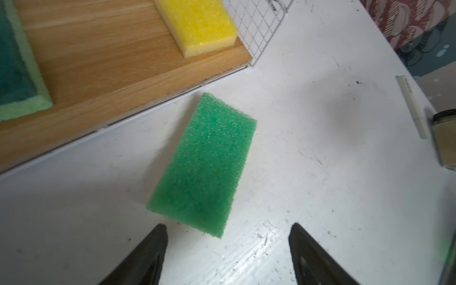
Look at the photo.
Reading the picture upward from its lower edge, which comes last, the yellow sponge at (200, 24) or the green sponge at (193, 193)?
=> the yellow sponge
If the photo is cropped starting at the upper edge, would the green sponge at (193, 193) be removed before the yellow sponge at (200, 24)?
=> no
